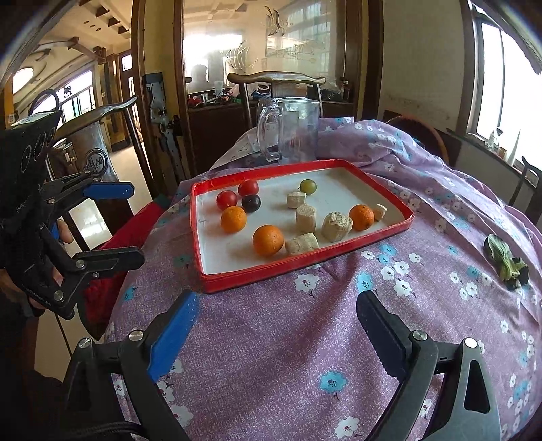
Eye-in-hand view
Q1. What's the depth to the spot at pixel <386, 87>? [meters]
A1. 1.291 meters

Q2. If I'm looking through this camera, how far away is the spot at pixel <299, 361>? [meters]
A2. 0.152 meters

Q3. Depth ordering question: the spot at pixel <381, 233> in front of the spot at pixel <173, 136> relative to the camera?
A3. yes

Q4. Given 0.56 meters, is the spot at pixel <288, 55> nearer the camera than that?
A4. no

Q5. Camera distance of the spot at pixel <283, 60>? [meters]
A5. 1.061 meters

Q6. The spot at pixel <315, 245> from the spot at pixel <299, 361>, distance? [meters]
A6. 0.123 meters

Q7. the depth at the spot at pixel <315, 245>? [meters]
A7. 0.227 meters

